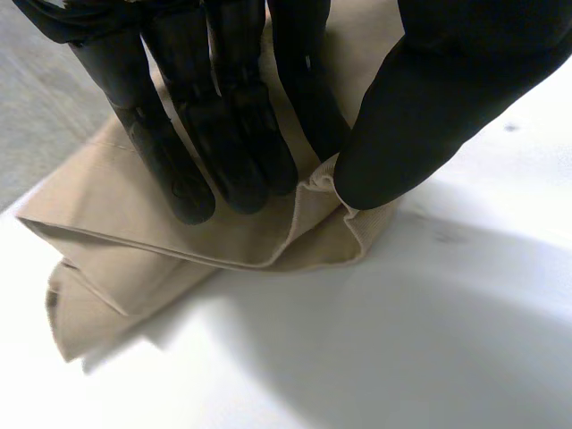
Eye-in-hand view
Estimate the camera's range to the surface at <523, 360>.
1. 1.7 inches 2. 3.6 inches 3. 16.6 inches 4. 7.8 inches
4
Which of these is closer to the viewer: the surface at <469, 331> or the surface at <37, 180>?
1. the surface at <37, 180> 2. the surface at <469, 331>
2
I need the actual distance from the surface at <37, 180> to the surface at <497, 189>, not the on-screen one.
1. 26.5 inches 2. 14.5 inches
1
Tell me the distance from the camera to the surface at <553, 293>.
1. 4.6 inches 2. 8.4 inches
2
Depth estimate for the surface at <497, 189>, please.
1. 16.8 inches 2. 10.7 inches 3. 6.8 inches 4. 26.3 inches
2
For this photo, is the surface at <68, 150> or the surface at <381, 397> closer to the camera?
1. the surface at <381, 397> 2. the surface at <68, 150>
1
